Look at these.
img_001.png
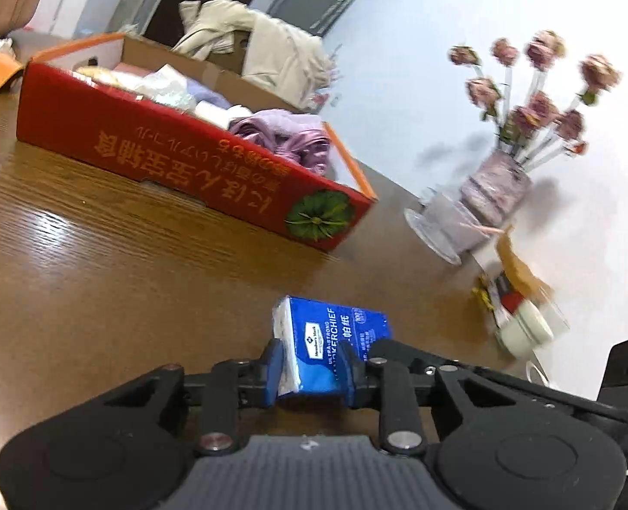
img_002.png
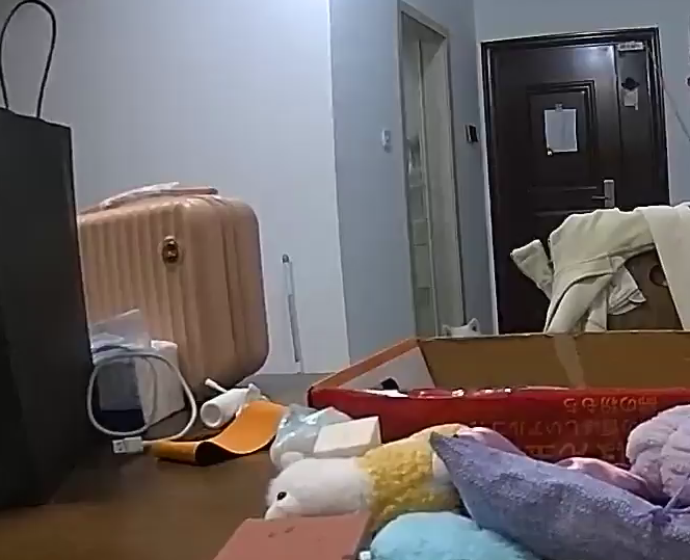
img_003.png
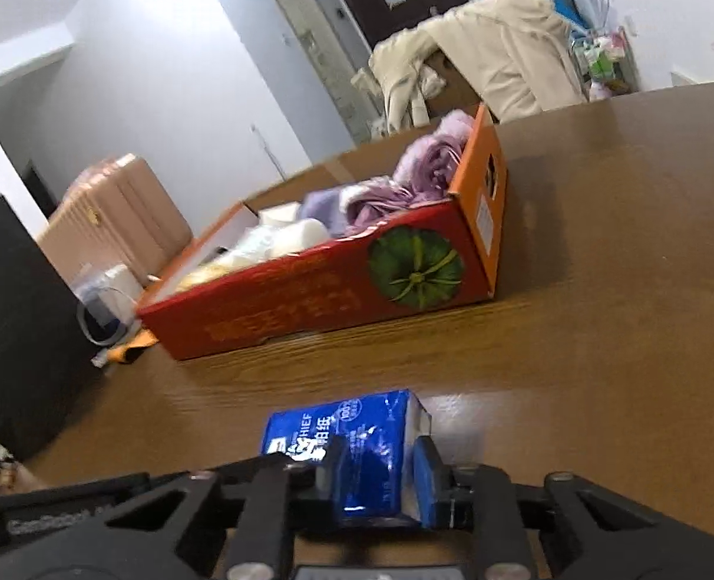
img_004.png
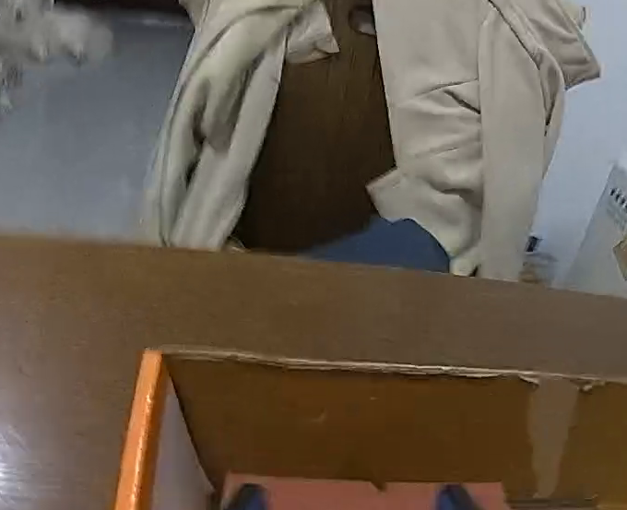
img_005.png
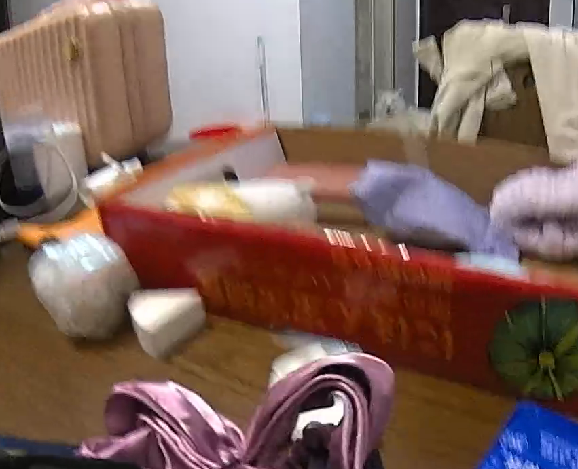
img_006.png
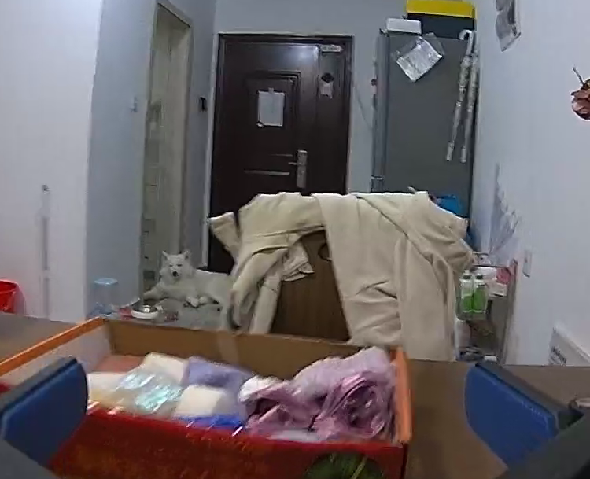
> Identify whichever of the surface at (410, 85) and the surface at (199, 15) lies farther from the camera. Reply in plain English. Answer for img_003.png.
The surface at (199, 15), it's more distant.
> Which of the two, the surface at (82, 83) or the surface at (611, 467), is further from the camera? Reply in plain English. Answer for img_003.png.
Farther: the surface at (82, 83)
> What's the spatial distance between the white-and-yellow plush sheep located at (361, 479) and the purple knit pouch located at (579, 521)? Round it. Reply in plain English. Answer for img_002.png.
I get 14 cm.
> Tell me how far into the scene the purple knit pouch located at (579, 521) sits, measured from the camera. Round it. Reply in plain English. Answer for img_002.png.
The purple knit pouch located at (579, 521) sits about 29 cm away.
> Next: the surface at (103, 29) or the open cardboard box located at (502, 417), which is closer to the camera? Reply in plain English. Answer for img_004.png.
The nearer one is the open cardboard box located at (502, 417).
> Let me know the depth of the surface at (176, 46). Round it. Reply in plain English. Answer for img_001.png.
I'd say 81 cm.
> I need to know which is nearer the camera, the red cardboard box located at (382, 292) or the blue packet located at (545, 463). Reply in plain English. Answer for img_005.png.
The blue packet sits closer.
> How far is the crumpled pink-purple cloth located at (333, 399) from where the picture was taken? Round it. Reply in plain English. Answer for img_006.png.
Depth: 48 cm.
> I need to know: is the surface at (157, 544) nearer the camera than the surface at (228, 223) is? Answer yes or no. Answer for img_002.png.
yes
